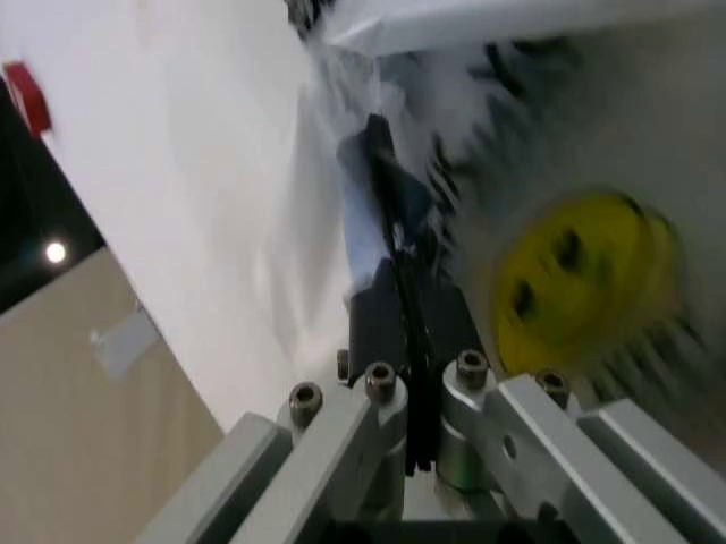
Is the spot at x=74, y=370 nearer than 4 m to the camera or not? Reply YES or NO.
YES
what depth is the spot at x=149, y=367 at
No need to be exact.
About 2.1 m
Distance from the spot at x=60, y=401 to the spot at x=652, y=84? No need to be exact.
About 2.5 m
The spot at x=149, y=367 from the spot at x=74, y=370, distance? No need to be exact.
About 0.4 m
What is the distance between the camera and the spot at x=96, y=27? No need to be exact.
About 0.5 m
